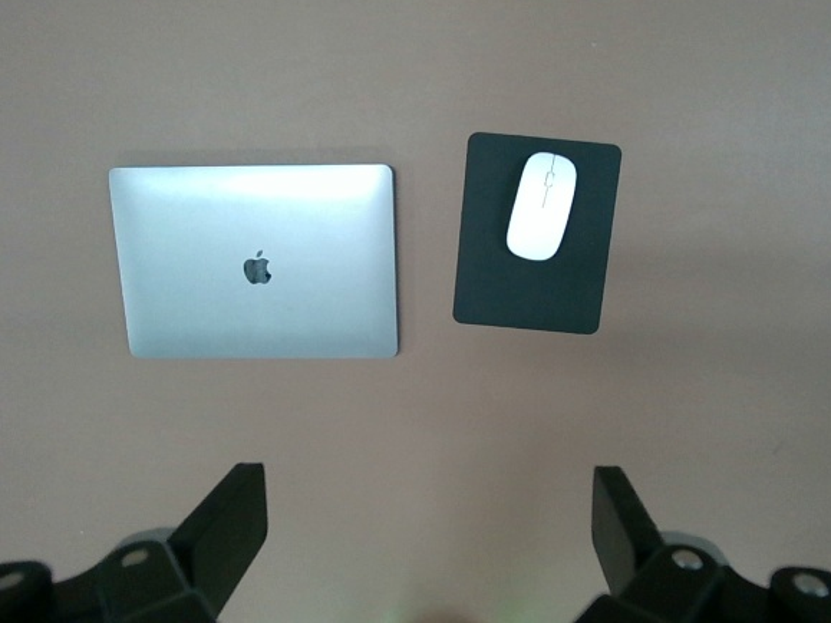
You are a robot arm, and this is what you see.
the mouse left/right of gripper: Right.
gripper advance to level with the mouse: 17 inches.
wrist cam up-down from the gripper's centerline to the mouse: Up by 4 inches.
